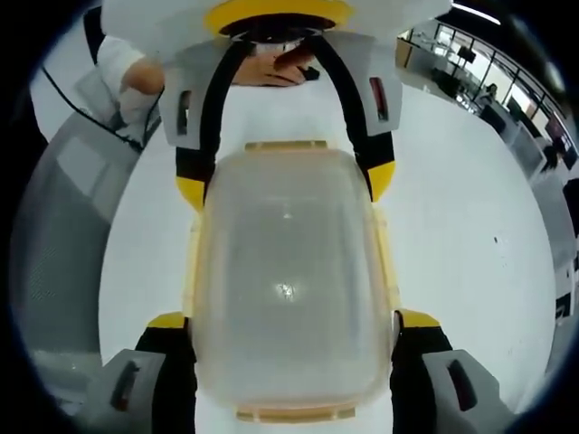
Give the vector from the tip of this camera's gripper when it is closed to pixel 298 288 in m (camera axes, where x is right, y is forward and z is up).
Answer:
(-0.007, 0.003, 0.008)

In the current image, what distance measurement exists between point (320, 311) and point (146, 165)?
0.319 meters

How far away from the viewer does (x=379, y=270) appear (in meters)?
0.131

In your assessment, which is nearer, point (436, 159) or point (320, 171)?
point (320, 171)

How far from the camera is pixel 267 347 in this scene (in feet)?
0.358

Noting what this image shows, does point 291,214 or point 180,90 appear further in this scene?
point 291,214

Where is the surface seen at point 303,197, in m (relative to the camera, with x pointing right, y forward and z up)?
(0.008, 0.147, 0.019)

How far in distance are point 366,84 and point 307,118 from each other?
225 millimetres

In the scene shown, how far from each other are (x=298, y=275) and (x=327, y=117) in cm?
25.5

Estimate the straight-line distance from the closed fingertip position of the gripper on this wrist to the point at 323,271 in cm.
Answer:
2.3

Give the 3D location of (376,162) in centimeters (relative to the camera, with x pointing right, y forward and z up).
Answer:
(4.9, 10.2, 3.6)

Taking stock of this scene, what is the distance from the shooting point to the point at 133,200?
0.666ft

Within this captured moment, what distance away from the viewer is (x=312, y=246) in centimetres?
14.0

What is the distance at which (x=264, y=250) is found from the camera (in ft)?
0.452

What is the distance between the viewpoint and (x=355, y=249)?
13.8 cm

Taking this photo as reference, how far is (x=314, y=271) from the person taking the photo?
13.5 centimetres

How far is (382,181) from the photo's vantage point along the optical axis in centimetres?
11.2

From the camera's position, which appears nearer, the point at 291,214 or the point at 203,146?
the point at 203,146

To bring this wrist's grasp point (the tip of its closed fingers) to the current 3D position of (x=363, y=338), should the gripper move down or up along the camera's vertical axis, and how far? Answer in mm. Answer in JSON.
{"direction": "down", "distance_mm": 27}

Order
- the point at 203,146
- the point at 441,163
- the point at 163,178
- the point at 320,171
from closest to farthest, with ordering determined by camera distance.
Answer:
1. the point at 203,146
2. the point at 320,171
3. the point at 163,178
4. the point at 441,163

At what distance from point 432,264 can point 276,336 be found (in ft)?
0.589

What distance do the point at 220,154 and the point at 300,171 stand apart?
5.57 inches

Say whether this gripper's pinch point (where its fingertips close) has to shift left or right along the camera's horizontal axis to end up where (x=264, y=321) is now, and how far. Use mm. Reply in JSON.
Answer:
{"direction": "left", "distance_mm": 31}

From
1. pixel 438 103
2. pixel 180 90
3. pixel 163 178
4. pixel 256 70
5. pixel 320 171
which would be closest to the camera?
pixel 180 90

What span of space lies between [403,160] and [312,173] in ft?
0.575

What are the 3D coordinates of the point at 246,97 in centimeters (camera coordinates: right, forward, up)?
(-9.1, 30.5, 24.3)

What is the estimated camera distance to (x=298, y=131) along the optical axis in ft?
0.831
